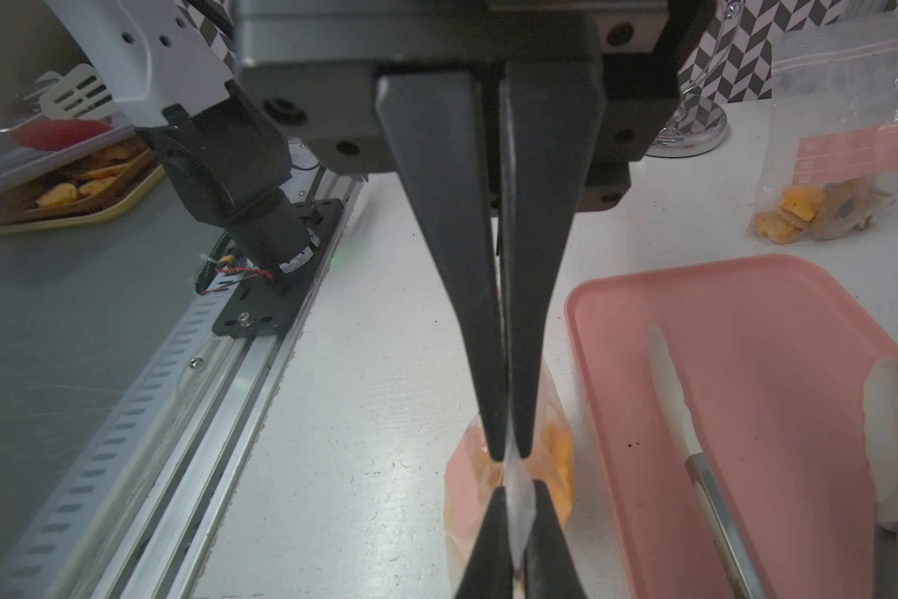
> Which side of the image is free of the pink tray at pixel (x=778, y=346), left or right?
Left
> If this photo were mirrored left to right, would the pink tray at pixel (x=778, y=346) end up on the left half?
Yes
